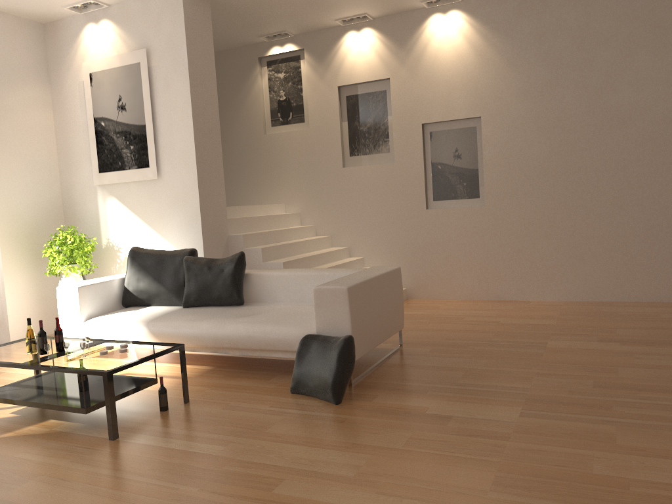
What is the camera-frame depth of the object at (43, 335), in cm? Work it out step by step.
Opposite edges: (39, 319), (44, 354)
True span across the view ≈ 24.8 cm
Span in pixels = √((44 - 39)² + (354 - 319)²) = 35 px
Focal length ≈ 580 px
Depth = focal length × true span / span in pixels = 580 × 24.8 / 35 = 411.0 cm
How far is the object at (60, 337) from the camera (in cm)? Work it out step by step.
Opposite edges: (56, 317), (61, 352)
True span across the view ≈ 25.0 cm
Span in pixels = √((61 - 56)² + (352 - 317)²) = 35 px
Depth = focal length × true span / span in pixels = 580 × 25.0 / 35 = 414.3 cm
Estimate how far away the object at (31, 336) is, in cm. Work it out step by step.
Opposite edges: (29, 318), (32, 354)
True span across the view ≈ 25.8 cm
Span in pixels = √((32 - 29)² + (354 - 318)²) = 36 px
Depth = focal length × true span / span in pixels = 580 × 25.8 / 36 = 415.7 cm
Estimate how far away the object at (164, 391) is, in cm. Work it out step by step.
Opposite edges: (161, 376), (164, 411)
True span across the view ≈ 24.4 cm
Span in pixels = √((164 - 161)² + (411 - 376)²) = 35 px
Depth = focal length × true span / span in pixels = 580 × 24.4 / 35 = 404.3 cm
